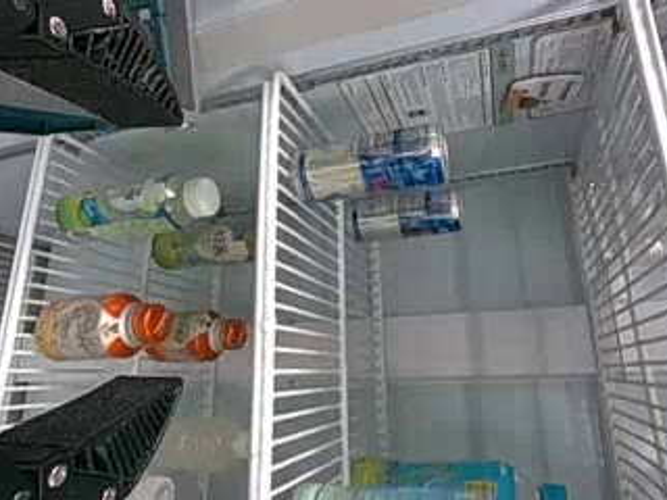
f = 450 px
Quick check: the red-capped bottle seen at (90, 328) wider than 4 centimeters?
[A] No
[B] Yes
Answer:
B
the depth at the red-capped bottle seen at (90, 328)?
[A] 20.8 centimeters
[B] 42.7 centimeters
Answer:
B
Length of the red-capped bottle seen at (90, 328)?
[A] 27.3 centimeters
[B] 13.4 centimeters
Answer:
B
